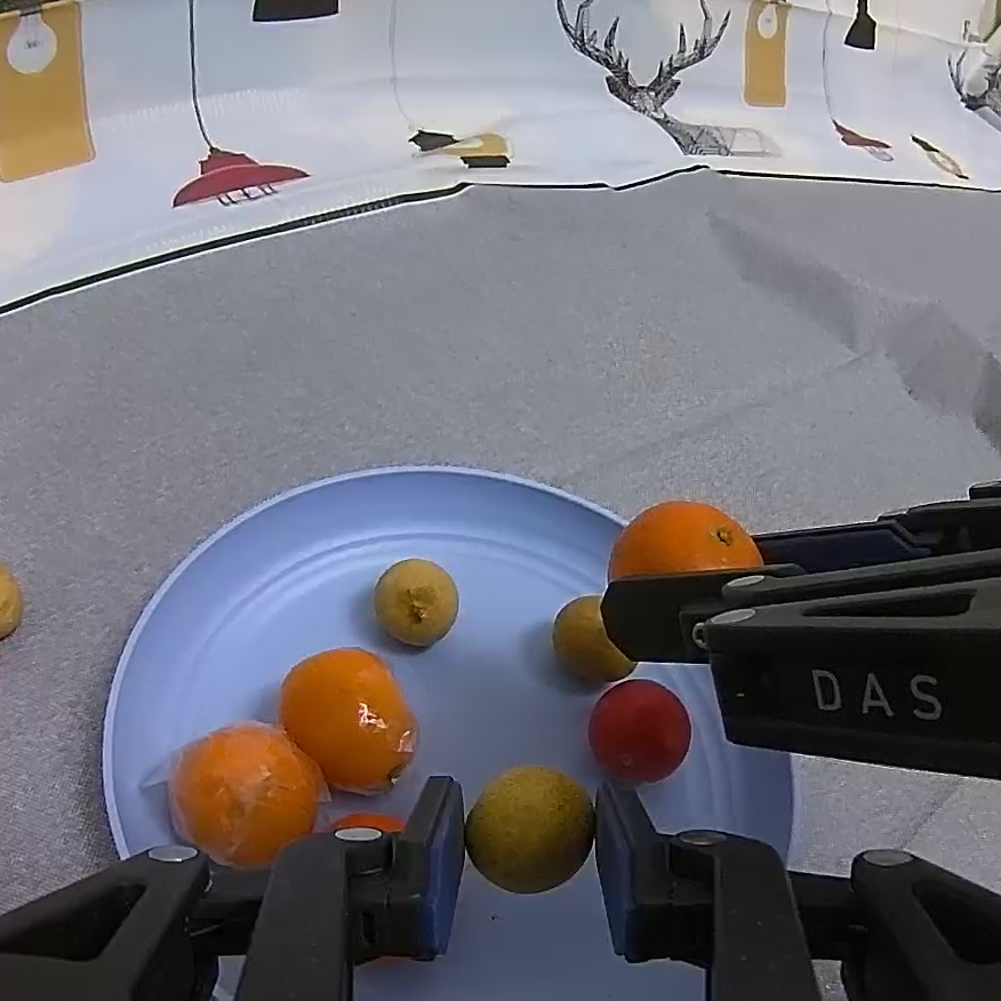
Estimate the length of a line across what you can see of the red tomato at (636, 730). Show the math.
True size ≈ 3.0 cm
Edge pixels: (587, 730), (690, 730)
Size in pixels = 690 - 587 = 103 px
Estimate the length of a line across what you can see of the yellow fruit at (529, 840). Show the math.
True size ≈ 2.2 cm
Edge pixels: (529, 767), (529, 893)
Size in pixels = 893 - 767 = 126 px
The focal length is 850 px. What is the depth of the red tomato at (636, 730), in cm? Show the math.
Depth = focal length · true size / size in pixels = 850 · 3.0 / 103 = 24.8 cm
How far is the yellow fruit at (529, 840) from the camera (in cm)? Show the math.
Depth = focal length · true size / size in pixels = 850 · 2.2 / 126 = 14.8 cm
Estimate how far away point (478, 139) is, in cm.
46.7
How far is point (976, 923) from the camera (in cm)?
7.8
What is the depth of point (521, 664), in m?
0.272
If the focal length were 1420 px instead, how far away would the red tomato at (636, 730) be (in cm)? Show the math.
Depth = focal length · true size / size in pixels = 1420 · 3.0 / 103 = 41.4 cm
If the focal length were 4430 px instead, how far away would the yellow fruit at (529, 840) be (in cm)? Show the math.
Depth = focal length · true size / size in pixels = 4430 · 2.2 / 126 = 77.3 cm
